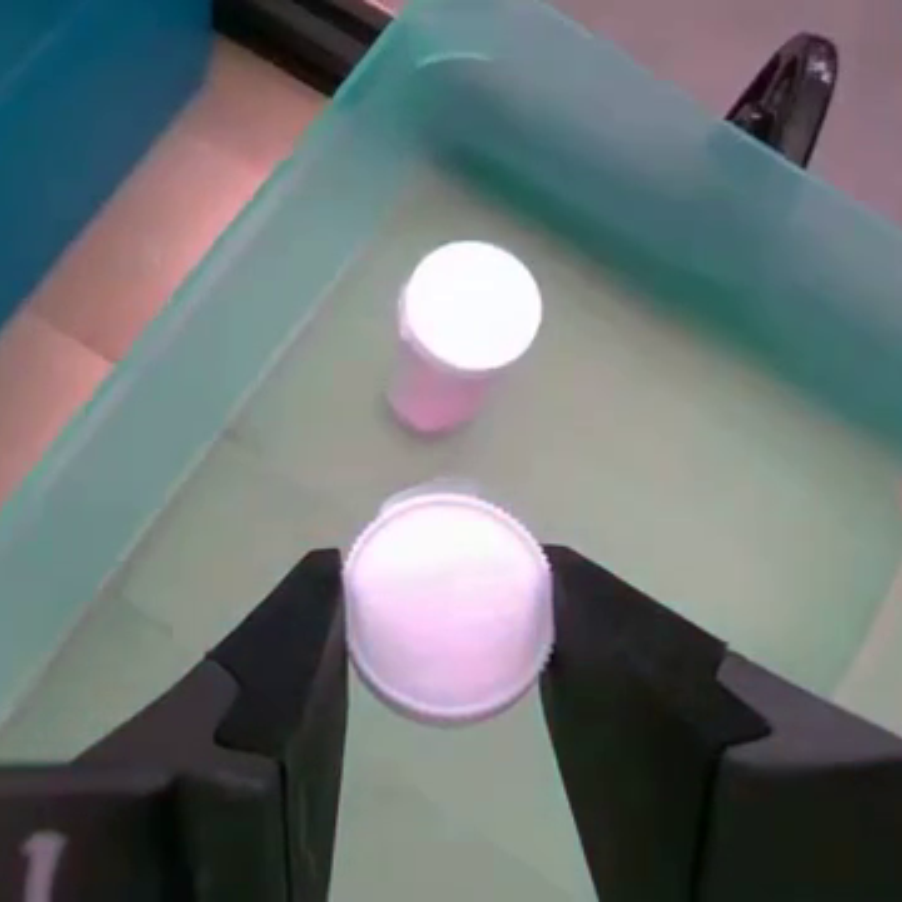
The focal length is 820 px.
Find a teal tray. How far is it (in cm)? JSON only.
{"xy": [750, 226], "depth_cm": 18.6}
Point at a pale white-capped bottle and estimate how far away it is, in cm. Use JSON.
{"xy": [447, 605], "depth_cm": 9.4}
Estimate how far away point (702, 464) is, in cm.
21.7
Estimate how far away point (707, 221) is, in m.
0.192
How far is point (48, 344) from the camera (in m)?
0.212
